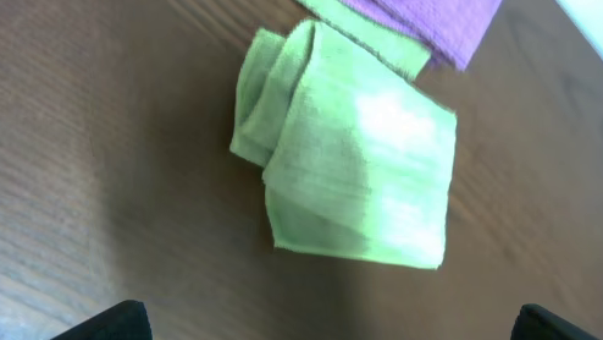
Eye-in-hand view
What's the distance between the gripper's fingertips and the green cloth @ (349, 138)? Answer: 15.2cm
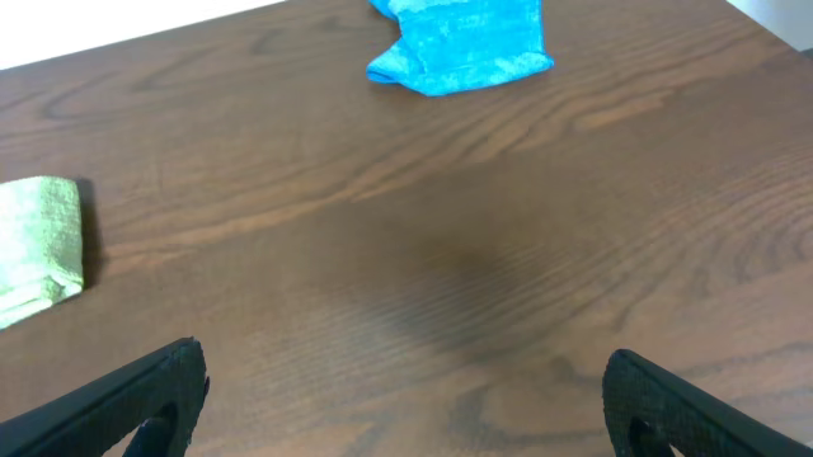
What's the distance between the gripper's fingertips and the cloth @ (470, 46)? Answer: 41.6cm
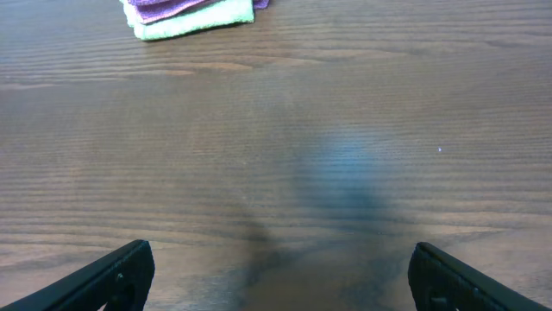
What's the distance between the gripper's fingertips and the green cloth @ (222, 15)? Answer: 30.5cm
